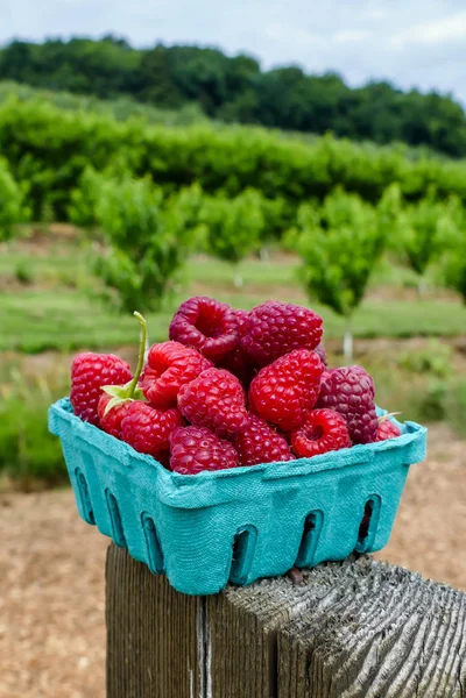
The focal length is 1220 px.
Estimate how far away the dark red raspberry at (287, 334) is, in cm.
34.2
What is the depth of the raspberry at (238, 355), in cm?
36.1
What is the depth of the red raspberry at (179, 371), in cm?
34.0
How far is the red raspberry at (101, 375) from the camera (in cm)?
36.4
